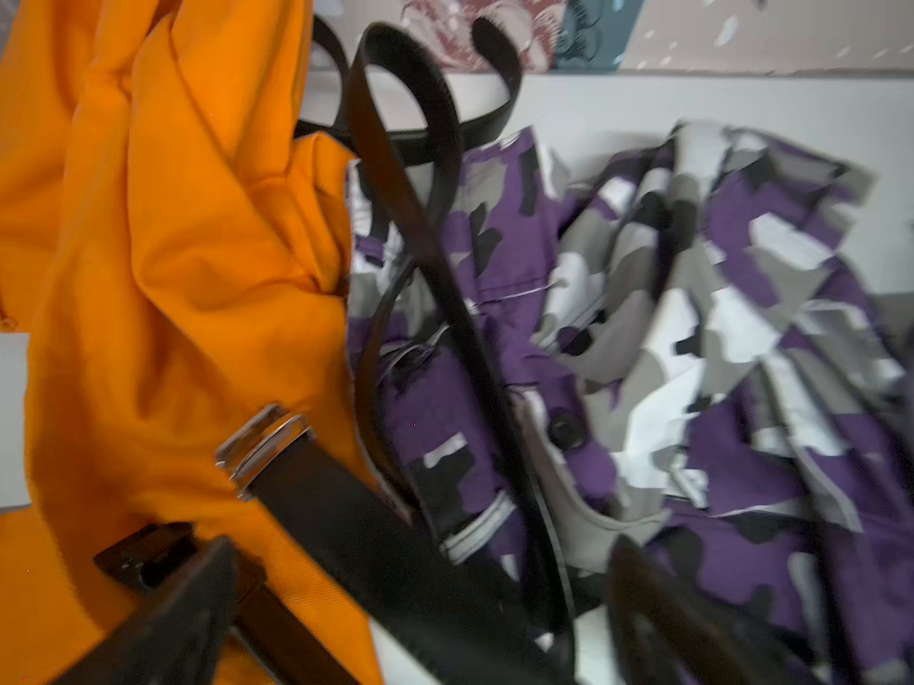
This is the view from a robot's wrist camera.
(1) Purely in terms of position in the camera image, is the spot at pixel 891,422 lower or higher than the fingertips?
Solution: higher
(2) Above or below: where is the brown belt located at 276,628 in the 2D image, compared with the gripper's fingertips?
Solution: below
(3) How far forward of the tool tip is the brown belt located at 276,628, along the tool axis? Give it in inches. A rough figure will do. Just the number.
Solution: 2
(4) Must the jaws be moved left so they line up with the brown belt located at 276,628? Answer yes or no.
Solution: yes
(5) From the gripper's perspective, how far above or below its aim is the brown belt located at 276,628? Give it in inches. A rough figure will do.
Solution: 5 down
